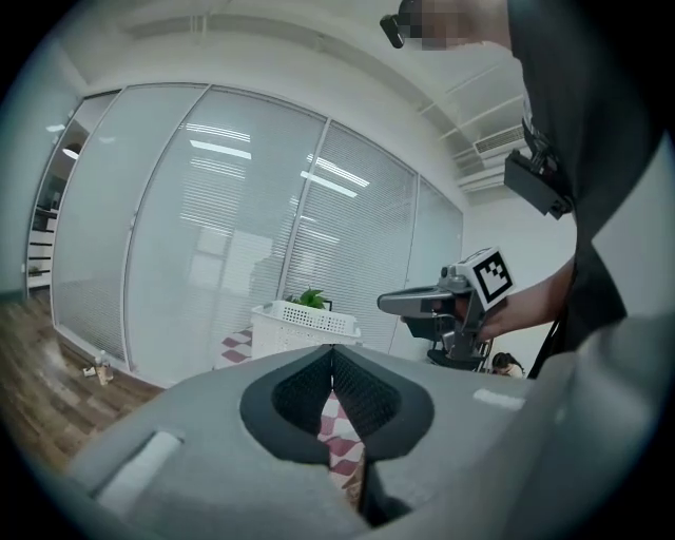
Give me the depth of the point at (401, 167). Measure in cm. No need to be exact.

144

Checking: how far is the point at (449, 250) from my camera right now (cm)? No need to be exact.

179

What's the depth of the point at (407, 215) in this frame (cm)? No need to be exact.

146

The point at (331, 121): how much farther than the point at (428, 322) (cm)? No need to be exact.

91

